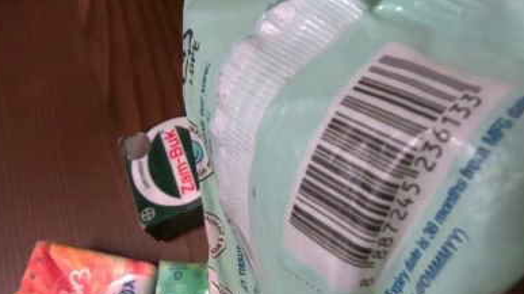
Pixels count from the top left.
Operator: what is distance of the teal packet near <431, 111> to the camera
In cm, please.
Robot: 5.8cm
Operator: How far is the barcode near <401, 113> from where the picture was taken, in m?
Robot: 0.060m
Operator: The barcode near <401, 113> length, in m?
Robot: 0.031m
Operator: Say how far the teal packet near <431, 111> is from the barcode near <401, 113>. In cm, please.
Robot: 0.4cm
